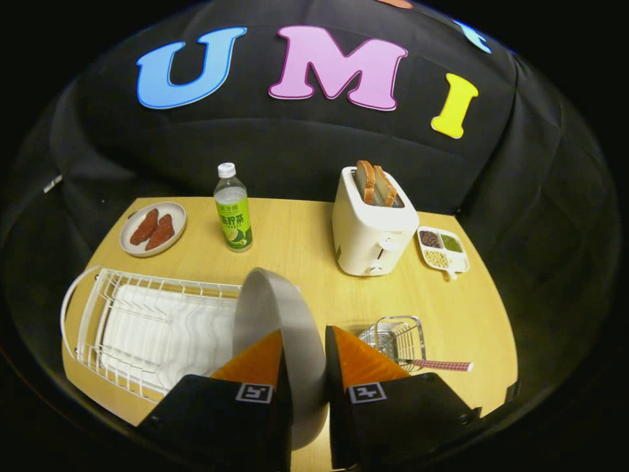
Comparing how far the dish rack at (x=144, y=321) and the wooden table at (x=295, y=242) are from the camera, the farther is the wooden table.
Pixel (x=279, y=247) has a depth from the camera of 0.455 m.
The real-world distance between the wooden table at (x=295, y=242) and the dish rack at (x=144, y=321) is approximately 0.370 m.
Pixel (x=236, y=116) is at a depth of 0.432 m.
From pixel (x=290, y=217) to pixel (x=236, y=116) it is 0.337 m.
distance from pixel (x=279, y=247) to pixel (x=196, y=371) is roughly 0.326 m
